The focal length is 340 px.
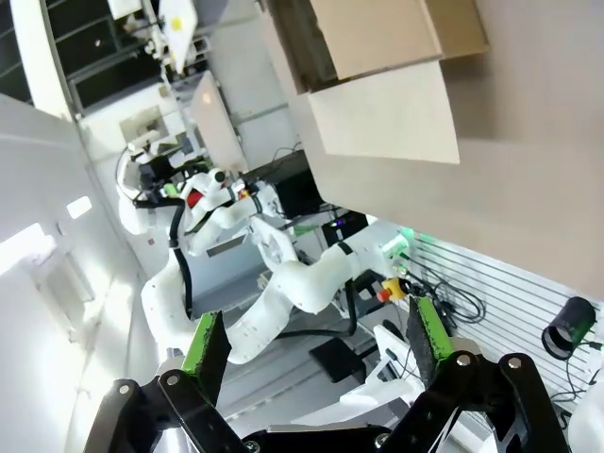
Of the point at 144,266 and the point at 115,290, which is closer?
the point at 115,290

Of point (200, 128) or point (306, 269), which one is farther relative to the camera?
point (200, 128)

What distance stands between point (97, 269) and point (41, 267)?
133.8 centimetres

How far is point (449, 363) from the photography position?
0.315 ft

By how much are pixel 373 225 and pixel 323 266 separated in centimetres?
22.0

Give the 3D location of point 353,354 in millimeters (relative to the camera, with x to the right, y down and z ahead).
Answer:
(478, 1132, 3090)

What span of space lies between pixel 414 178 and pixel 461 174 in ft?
0.421

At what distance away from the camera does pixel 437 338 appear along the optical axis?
11.3 centimetres

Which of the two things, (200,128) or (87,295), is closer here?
(200,128)

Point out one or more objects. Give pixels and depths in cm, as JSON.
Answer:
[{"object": "box", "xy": [377, 65], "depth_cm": 40.6}]

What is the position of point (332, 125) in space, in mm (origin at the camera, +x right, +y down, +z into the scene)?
(54, -197, 602)

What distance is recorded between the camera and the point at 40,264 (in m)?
2.297

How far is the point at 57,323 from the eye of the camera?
7.226ft

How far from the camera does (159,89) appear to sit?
4.807m

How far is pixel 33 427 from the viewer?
131.3 centimetres

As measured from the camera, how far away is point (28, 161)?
8.680ft

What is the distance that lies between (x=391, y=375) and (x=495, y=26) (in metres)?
1.193

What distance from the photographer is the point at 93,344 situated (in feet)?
8.754
